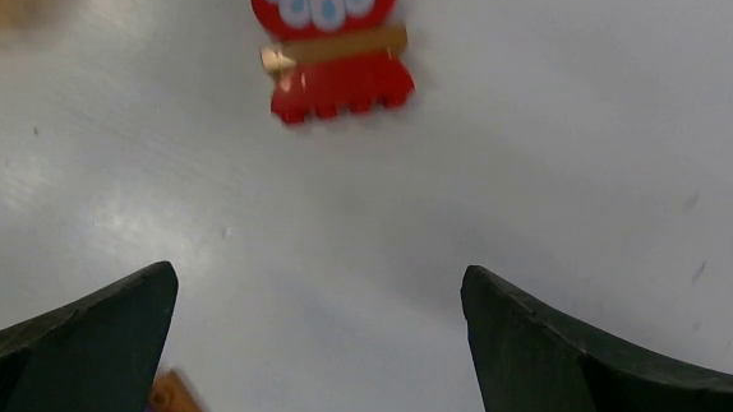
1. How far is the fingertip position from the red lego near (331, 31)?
11.5 centimeters.
